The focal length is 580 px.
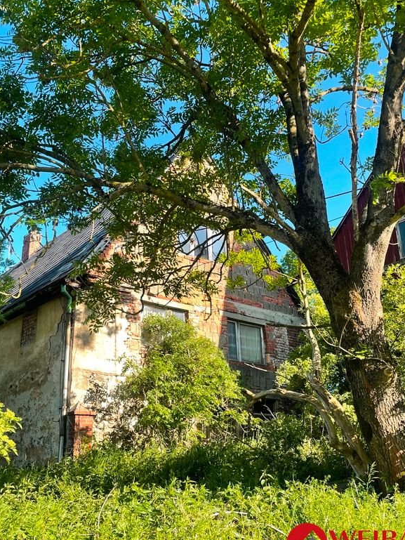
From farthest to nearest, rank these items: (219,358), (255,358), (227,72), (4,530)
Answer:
(255,358) → (219,358) → (227,72) → (4,530)

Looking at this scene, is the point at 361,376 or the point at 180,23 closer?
the point at 361,376

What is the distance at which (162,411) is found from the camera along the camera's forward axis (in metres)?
11.4

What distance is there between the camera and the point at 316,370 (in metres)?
9.78

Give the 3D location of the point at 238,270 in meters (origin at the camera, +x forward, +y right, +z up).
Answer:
(16.82, 1.04, -0.02)

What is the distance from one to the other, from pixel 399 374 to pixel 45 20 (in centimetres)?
679

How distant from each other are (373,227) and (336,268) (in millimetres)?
687

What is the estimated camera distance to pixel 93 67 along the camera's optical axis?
25.6 feet

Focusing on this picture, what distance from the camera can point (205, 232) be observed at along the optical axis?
16.5m

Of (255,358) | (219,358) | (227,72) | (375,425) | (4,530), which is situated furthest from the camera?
(255,358)

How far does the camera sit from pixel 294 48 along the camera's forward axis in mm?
6903

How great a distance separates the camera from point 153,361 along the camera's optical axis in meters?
12.3

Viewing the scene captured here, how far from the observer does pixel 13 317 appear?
14.5 meters

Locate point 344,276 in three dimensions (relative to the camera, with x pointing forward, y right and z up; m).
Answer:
(7.36, 1.80, -0.08)

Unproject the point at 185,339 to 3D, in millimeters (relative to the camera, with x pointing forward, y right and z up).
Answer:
(13035, -380, -1558)

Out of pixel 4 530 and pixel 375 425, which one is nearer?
pixel 4 530

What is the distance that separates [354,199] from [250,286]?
9.39m

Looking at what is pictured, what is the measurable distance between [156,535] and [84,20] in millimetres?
7007

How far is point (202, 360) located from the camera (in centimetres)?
1254

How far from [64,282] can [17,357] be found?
2980mm

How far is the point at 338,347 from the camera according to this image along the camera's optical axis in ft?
20.9

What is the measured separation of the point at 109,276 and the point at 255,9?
484 centimetres

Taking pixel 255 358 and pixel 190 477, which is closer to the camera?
pixel 190 477
